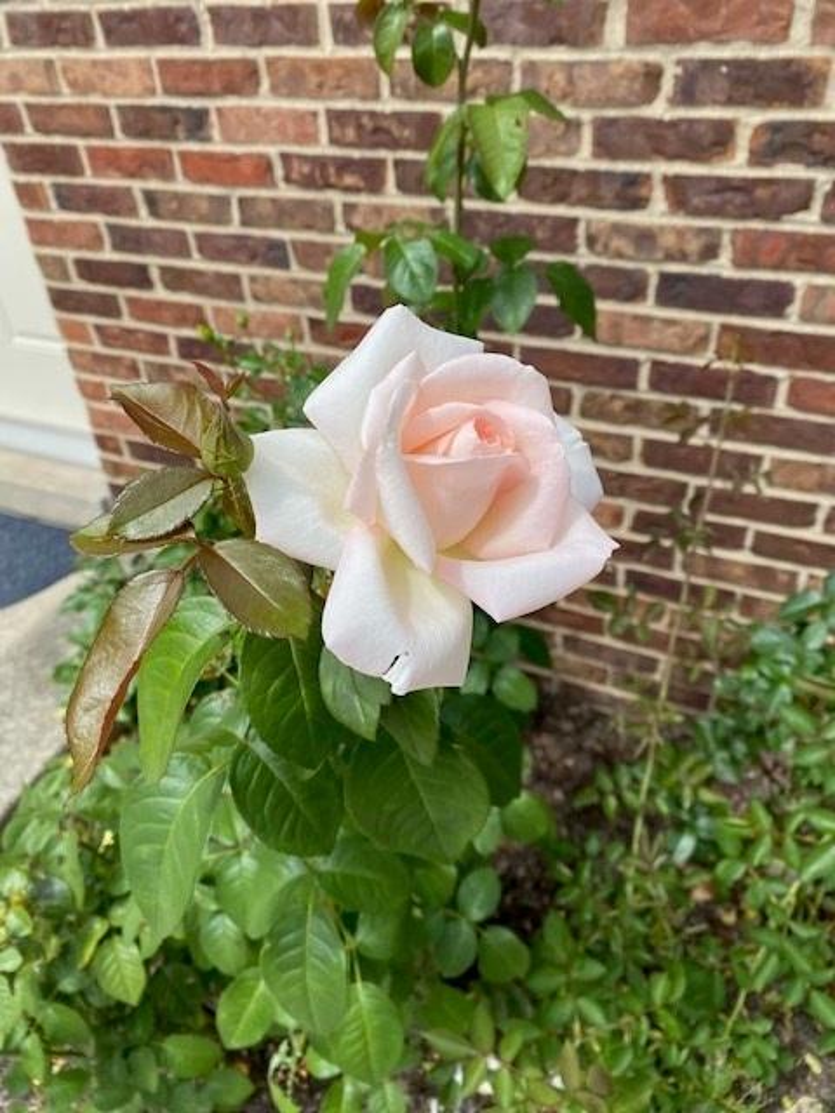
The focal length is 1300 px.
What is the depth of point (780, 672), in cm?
165.6
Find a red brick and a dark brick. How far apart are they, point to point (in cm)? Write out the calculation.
Red brick: at (738, 197), depth: about 173.2 cm
Dark brick: at (724, 294), depth: about 183.0 cm
Gap in the image plane: about 11.0 cm
Depth gap = 183.0 - 173.2 = 9.8 cm
Total distance = sqrt(gap in the image plane^2 + depth gap^2) = sqrt(11.0^2 + 9.8^2) = 14.7 cm
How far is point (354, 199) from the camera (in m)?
2.01
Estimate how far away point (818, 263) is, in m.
1.74
